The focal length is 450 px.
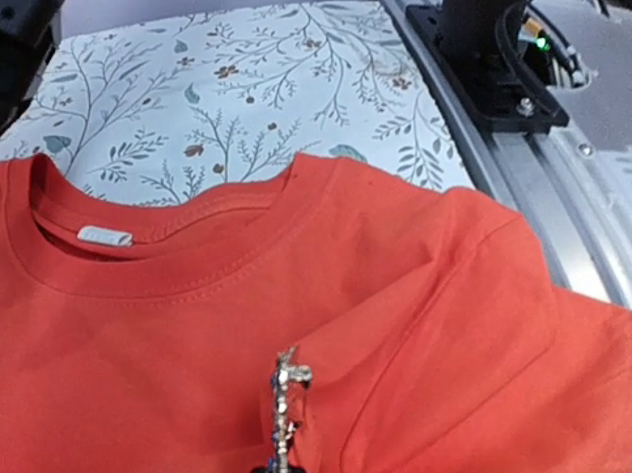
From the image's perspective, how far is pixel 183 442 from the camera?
0.455ft

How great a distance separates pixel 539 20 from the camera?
0.340 meters

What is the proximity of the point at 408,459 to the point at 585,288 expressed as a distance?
0.380 feet

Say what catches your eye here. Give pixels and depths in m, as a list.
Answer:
- small silvery brooch (281, 410): 0.094 m
- metal frame rail (594, 212): 0.211 m

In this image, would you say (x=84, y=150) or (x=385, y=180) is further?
(x=84, y=150)

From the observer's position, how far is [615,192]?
22.0cm

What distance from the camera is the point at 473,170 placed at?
234 millimetres

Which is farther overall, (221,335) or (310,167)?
(310,167)

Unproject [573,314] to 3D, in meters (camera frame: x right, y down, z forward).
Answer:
(0.109, 0.031, 0.166)

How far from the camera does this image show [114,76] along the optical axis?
0.328m

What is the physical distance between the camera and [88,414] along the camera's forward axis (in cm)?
14.4

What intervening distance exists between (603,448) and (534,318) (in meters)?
0.060

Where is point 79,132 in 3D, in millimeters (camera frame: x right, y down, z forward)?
(-163, -75, 275)

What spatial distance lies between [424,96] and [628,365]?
208 millimetres

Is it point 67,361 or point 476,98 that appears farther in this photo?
point 476,98

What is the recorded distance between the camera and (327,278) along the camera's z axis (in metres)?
0.181

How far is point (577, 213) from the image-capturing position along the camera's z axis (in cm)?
21.0

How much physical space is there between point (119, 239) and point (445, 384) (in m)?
0.155
